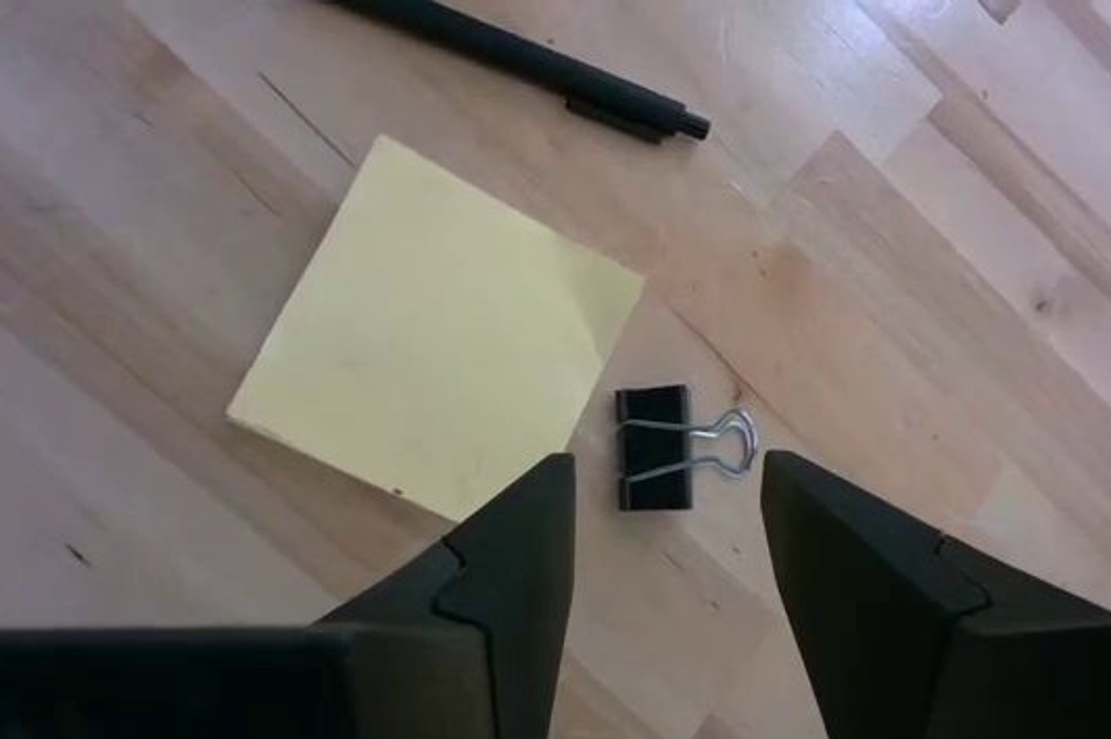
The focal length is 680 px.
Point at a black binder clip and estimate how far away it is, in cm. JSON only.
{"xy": [656, 435], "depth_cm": 18.0}
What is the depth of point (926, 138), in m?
0.23
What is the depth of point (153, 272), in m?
0.16
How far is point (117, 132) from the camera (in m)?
0.17
